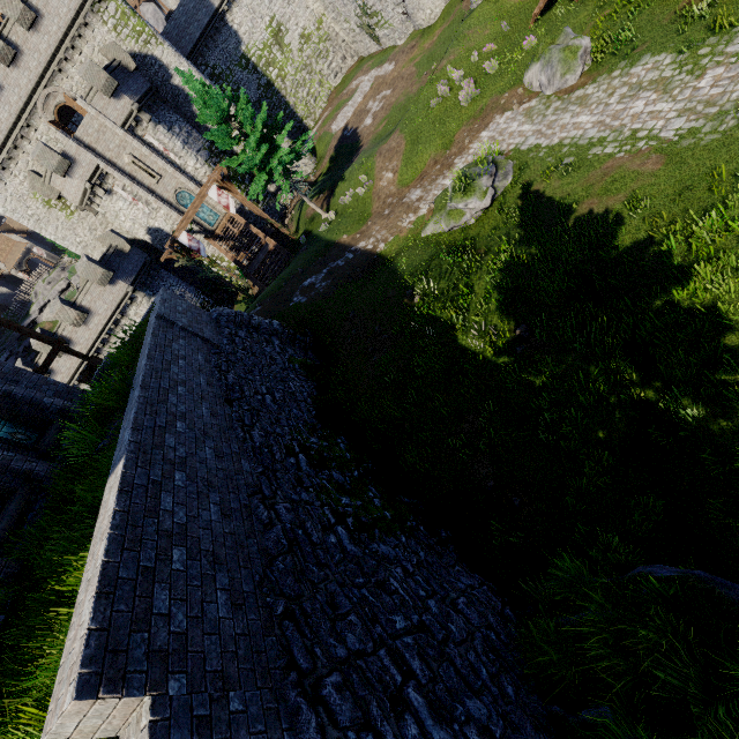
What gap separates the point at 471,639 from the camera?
5934 mm

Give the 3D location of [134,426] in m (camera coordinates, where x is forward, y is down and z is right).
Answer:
(6.17, 0.95, -3.92)

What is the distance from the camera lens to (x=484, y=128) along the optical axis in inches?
715

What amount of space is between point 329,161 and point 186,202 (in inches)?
534

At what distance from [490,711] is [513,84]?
23.2 metres

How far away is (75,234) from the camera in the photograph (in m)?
33.6

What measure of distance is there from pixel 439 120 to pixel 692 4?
446 inches

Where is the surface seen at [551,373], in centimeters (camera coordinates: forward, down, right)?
(905, 10, 446)

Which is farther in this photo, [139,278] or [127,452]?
[139,278]

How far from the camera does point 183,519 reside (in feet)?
16.9

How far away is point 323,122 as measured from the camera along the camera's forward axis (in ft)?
131

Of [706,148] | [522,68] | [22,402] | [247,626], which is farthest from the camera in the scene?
[522,68]

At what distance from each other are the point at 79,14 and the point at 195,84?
17.7 meters

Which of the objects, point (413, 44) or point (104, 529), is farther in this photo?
point (413, 44)

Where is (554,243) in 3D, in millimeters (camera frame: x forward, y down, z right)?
(11070, -3788, 5552)

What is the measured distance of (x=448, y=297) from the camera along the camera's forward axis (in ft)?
42.2

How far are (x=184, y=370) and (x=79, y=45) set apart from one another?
36812 millimetres

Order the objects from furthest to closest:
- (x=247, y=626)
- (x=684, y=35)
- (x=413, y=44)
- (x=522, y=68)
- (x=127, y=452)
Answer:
(x=413, y=44), (x=522, y=68), (x=684, y=35), (x=127, y=452), (x=247, y=626)

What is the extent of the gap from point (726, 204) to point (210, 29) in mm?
48375

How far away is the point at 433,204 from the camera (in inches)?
714

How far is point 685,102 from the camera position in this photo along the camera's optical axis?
10.8 meters

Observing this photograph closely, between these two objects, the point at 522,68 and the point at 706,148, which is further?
the point at 522,68

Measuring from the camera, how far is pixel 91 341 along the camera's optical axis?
3069 centimetres
